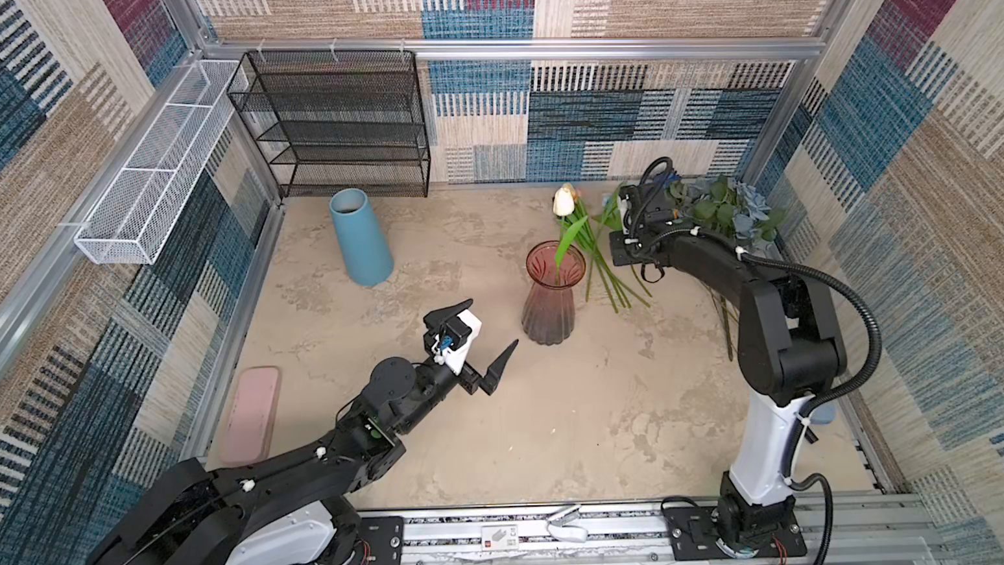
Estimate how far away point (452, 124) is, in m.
1.146
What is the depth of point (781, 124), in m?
1.126
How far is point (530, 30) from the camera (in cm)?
97.0
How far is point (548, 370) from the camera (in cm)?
94.5
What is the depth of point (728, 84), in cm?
108.1
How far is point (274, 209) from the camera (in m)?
1.258
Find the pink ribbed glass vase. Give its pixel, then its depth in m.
(550, 320), 1.022 m
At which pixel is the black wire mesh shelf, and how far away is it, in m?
(326, 121), 1.124 m
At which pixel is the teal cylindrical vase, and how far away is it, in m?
(365, 252), 0.974 m
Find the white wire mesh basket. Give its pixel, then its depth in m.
(123, 226), 0.707 m
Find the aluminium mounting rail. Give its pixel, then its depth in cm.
(879, 538), 75.8 cm
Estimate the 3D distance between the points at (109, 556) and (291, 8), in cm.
85.3
